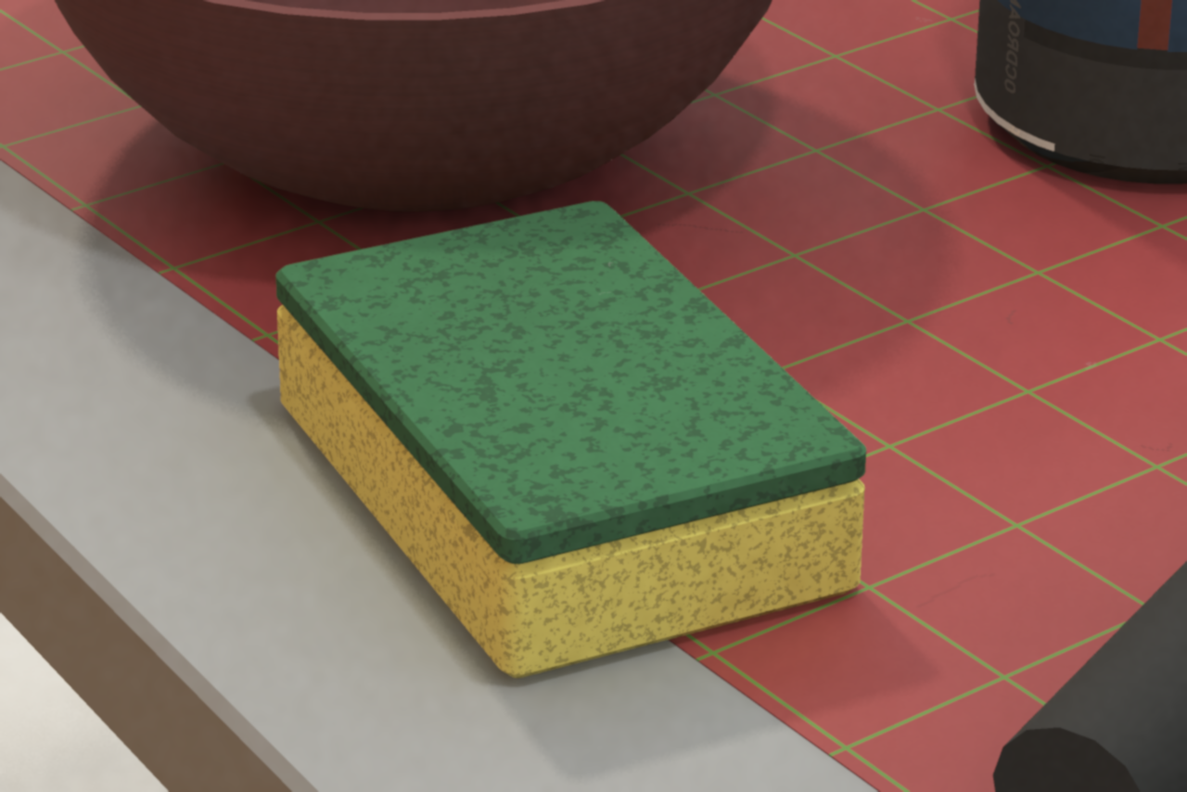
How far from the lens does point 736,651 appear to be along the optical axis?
59.8cm

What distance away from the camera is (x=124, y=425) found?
0.66m

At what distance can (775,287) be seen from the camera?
27.72 inches

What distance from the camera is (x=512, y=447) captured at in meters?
0.60

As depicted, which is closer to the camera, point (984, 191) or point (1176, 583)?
point (1176, 583)

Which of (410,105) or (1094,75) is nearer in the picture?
(410,105)

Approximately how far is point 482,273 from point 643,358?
0.04 metres

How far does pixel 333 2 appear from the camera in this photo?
2.597ft

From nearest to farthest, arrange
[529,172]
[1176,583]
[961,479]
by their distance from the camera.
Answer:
1. [1176,583]
2. [961,479]
3. [529,172]

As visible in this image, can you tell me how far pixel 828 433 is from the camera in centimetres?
60.2

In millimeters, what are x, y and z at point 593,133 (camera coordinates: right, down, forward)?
(0, -48, 699)

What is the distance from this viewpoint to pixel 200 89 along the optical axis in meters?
0.69

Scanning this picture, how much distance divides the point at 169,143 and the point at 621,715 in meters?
0.22

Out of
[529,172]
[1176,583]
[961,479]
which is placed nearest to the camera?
[1176,583]

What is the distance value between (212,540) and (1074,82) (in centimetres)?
20.6

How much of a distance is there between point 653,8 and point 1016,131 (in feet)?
0.33

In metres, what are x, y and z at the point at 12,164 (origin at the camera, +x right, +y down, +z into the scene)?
(-0.114, -0.046, 0.747)

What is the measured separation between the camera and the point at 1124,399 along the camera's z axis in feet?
2.19

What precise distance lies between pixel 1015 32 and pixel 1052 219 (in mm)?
38

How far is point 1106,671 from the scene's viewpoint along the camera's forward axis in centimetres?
54.8

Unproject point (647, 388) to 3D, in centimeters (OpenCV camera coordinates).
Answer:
(0.9, -0.1, 61.5)

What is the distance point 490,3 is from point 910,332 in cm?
14.9
